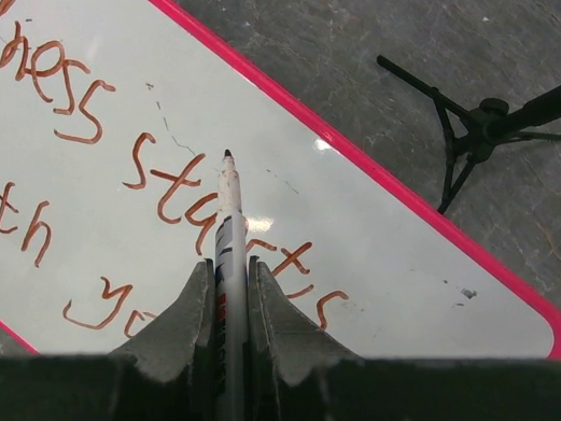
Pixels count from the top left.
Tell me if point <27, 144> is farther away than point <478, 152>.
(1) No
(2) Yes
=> 1
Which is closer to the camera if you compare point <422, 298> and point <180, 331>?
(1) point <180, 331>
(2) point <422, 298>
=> 1
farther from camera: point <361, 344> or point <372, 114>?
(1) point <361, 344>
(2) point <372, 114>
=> 2
